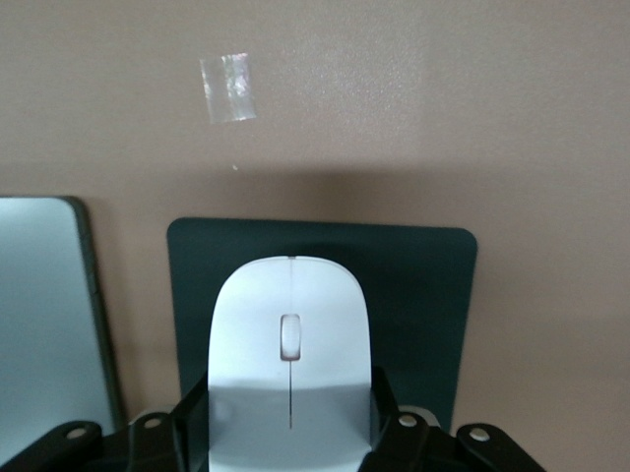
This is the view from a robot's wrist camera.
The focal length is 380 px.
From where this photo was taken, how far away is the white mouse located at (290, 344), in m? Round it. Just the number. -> 0.14
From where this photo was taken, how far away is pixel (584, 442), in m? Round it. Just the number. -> 0.23
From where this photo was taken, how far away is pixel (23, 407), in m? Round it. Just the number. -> 0.23
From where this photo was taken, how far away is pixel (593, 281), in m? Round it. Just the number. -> 0.20
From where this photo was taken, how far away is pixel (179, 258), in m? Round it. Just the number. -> 0.21
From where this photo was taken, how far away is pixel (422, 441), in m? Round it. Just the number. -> 0.10
